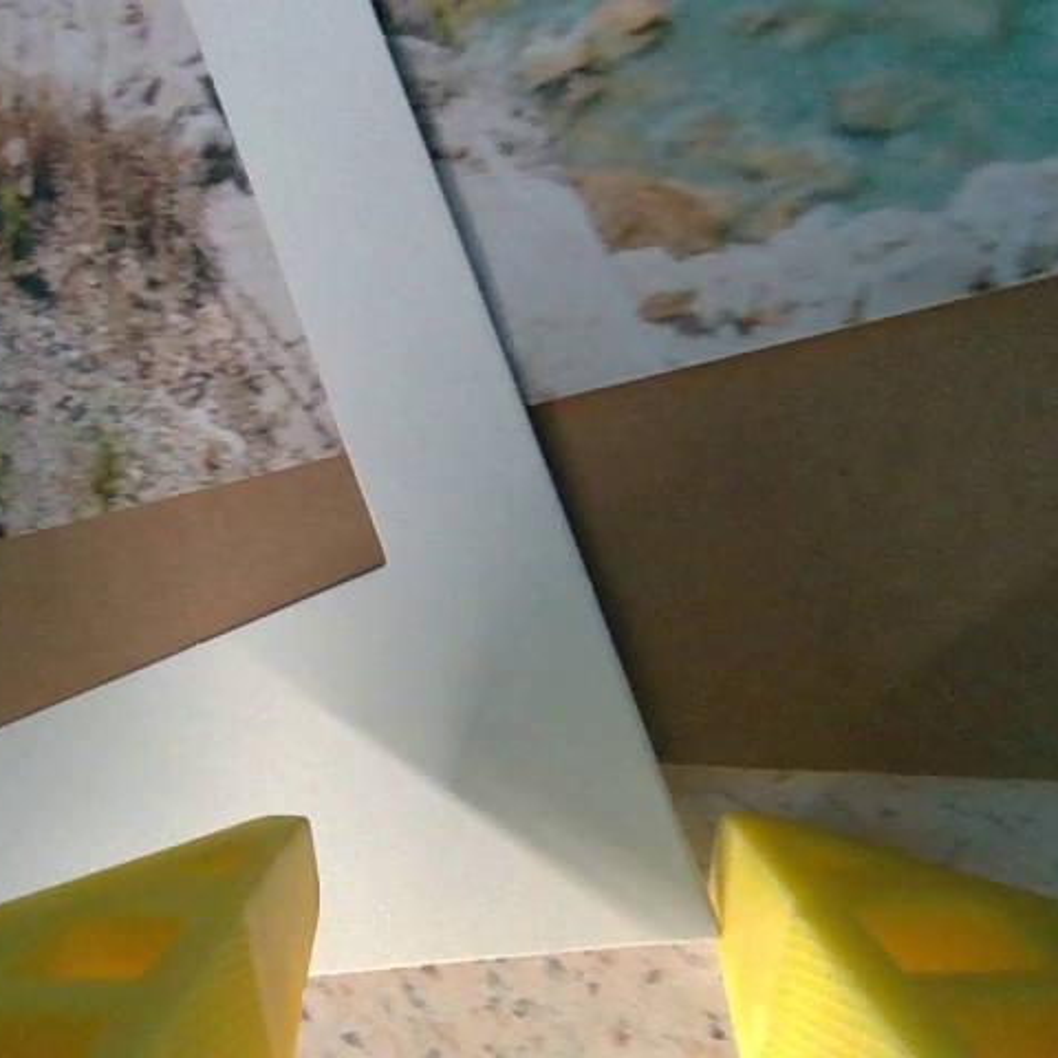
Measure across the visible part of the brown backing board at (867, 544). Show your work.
Real size: about 4.2 cm
Edge pixels: (867, 327), (867, 768)
Apparent size = 768 - 327 = 441 px
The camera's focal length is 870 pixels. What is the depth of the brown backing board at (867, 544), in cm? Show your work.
Depth = focal length * real size / apparent size = 870 * 4.2 / 441 = 8.3 cm
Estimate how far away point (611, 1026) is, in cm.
10.4
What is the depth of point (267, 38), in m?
0.104
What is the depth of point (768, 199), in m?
0.081
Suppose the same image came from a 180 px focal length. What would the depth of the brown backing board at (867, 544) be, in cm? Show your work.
Depth = focal length * real size / apparent size = 180 * 4.2 / 441 = 1.7 cm
